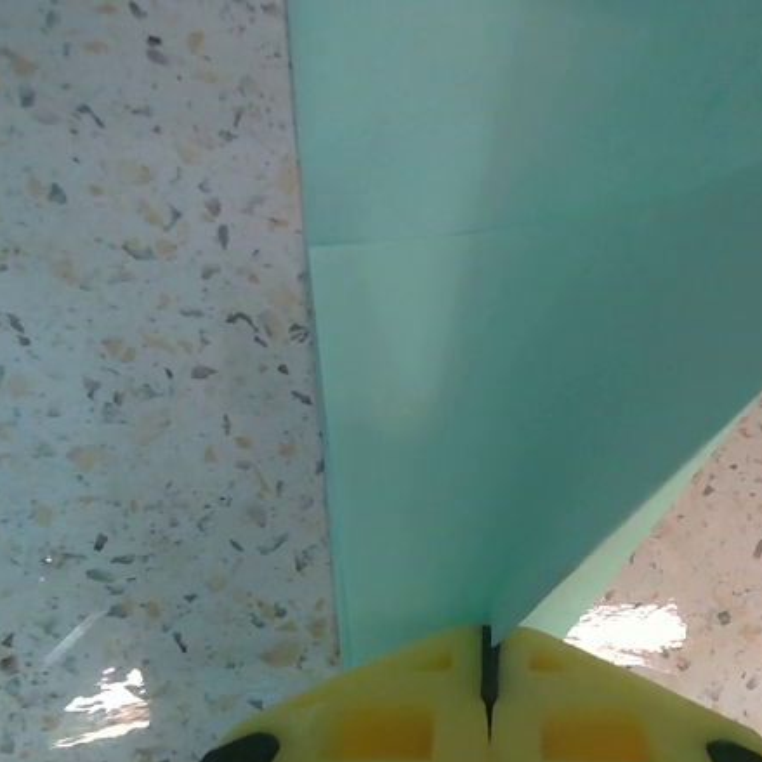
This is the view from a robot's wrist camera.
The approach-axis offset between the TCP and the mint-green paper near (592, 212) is 0.038 metres.
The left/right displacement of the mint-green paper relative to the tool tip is 0.015 metres to the right.
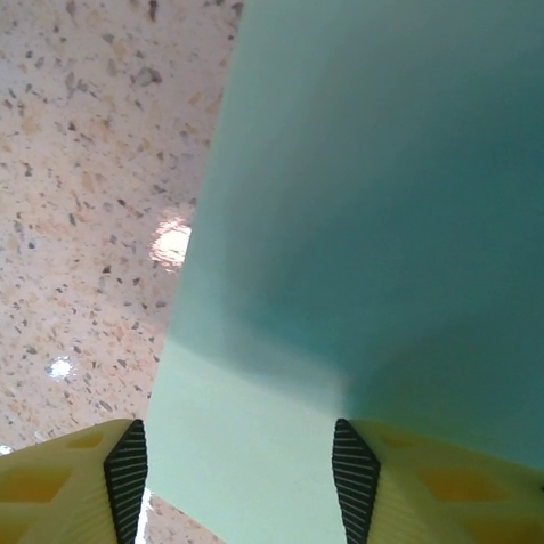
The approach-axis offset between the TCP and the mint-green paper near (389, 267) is 0.007 metres.
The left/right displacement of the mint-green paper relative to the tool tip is 0.028 metres to the right.
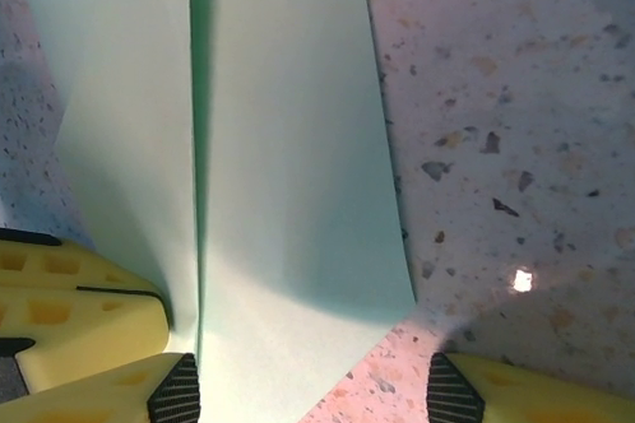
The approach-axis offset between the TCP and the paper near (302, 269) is 0.018 metres.
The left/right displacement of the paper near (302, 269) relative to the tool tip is 0.002 metres to the left.
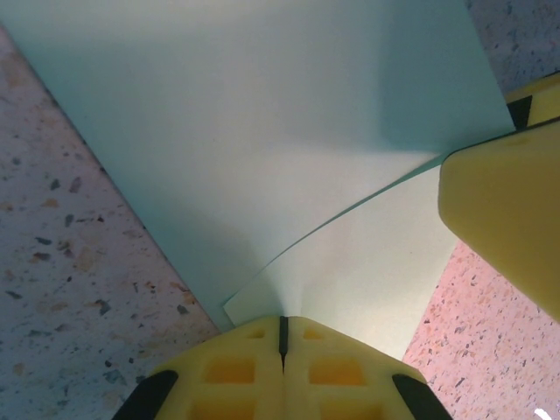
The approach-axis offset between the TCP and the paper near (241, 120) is 0.009 metres.
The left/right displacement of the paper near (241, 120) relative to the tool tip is 0.010 metres to the left.
